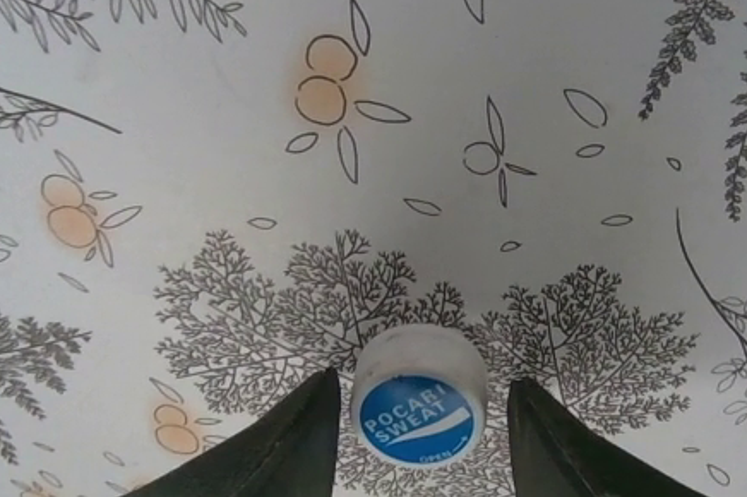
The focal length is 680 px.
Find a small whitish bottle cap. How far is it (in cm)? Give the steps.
Location: (420, 377)
Edge pixels: (419, 324), (419, 467)
Apparent size = 467 − 324 = 143 px
True size ≈ 3.0 cm
Depth = focal length × true size ÷ apparent size = 680 × 3.0 ÷ 143 = 14.3 cm
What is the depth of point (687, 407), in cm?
15.4
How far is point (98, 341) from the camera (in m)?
0.156
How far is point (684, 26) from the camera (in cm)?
11.3
